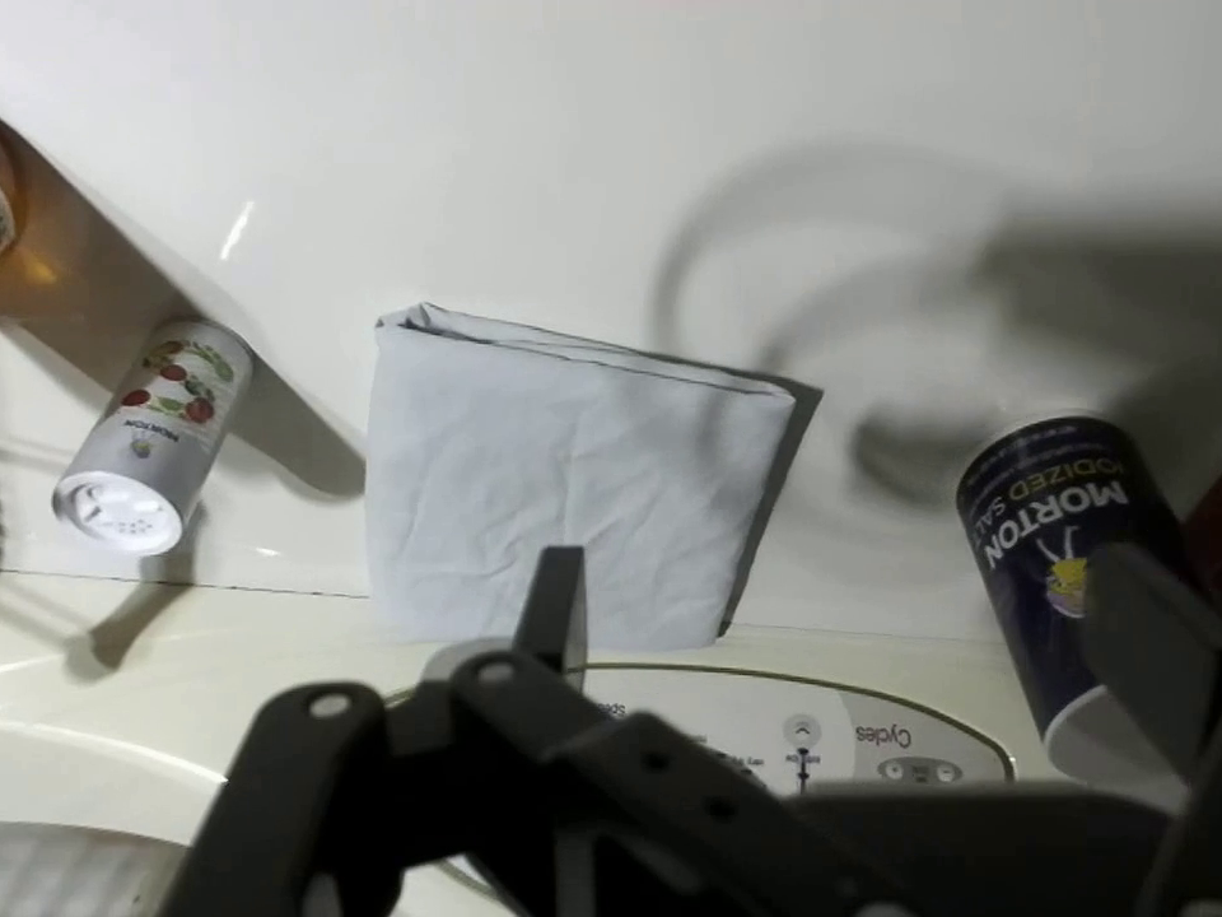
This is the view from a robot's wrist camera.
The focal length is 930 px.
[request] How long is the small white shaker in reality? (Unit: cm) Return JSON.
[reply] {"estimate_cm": 9.4}
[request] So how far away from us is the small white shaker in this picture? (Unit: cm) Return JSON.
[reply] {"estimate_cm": 32.2}
